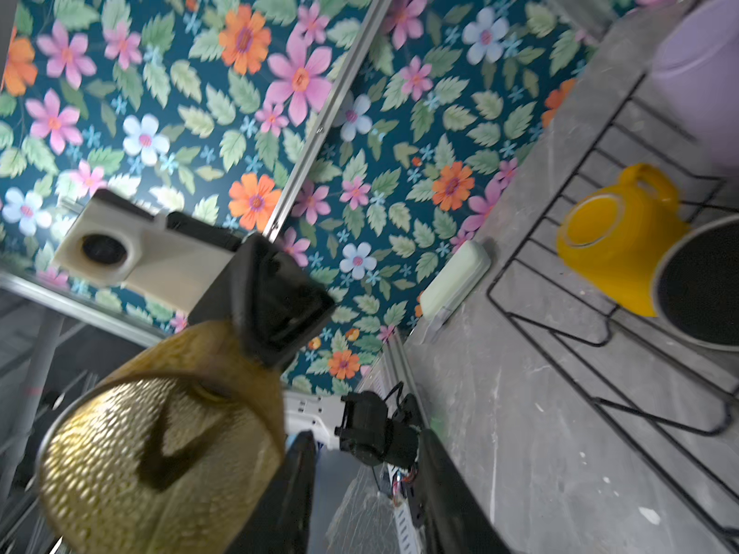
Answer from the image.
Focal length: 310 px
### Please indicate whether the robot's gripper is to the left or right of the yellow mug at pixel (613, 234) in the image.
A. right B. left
B

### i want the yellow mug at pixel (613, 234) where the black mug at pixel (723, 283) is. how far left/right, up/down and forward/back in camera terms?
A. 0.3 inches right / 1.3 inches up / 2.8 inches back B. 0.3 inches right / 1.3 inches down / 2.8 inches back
B

